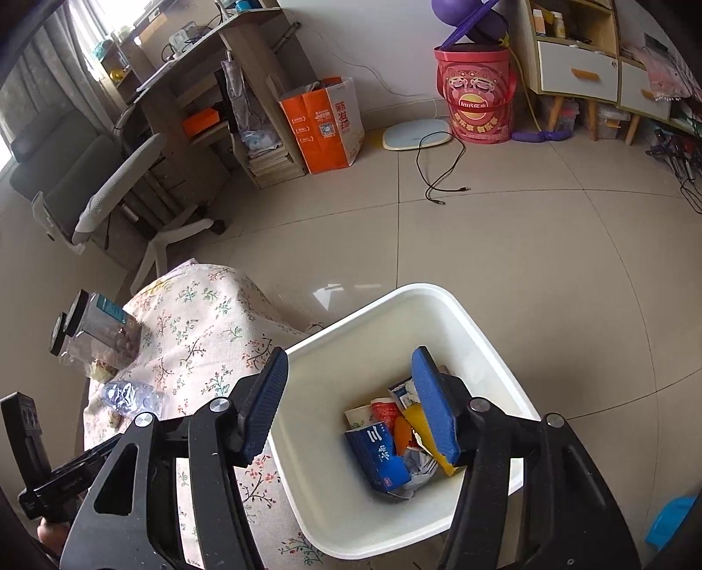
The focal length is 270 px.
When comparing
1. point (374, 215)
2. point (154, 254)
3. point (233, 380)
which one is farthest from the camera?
point (154, 254)

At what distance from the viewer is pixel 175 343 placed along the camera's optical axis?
1.191 feet

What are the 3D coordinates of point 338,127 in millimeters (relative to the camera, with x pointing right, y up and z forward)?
(-46, 560, 837)

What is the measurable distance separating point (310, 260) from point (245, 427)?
698mm

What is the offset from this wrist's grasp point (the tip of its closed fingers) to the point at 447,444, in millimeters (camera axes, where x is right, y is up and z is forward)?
(27, -10, -64)

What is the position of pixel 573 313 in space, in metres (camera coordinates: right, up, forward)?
(0.459, -0.056, 0.416)

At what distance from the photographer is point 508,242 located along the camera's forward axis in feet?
1.83

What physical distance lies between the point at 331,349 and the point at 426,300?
0.11 metres

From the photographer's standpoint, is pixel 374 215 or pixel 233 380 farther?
pixel 374 215

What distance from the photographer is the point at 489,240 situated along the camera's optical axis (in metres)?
0.58

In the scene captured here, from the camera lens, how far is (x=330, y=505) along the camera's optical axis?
20.9 centimetres

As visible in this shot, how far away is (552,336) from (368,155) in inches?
34.17

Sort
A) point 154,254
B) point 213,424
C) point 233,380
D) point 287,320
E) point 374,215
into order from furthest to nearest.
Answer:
point 154,254 → point 374,215 → point 287,320 → point 233,380 → point 213,424

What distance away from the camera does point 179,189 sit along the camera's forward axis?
1123mm

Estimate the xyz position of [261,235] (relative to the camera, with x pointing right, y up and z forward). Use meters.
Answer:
(-0.315, 0.179, 0.903)

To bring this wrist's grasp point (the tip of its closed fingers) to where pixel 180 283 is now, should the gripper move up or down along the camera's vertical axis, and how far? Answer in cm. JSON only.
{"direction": "up", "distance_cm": 4.2}

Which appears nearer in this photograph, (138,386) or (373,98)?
(138,386)

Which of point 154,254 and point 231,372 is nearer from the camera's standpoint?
point 231,372

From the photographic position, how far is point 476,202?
0.66m

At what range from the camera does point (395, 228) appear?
70.1cm

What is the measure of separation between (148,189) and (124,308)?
93.5cm

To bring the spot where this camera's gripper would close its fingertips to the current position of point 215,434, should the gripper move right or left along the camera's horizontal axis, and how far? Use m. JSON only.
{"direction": "left", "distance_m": 0.038}

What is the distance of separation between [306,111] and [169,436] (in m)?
0.97

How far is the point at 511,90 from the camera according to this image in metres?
0.59

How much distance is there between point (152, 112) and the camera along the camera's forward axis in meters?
0.81

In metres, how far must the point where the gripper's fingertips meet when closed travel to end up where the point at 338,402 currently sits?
0.28

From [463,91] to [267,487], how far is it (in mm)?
1048
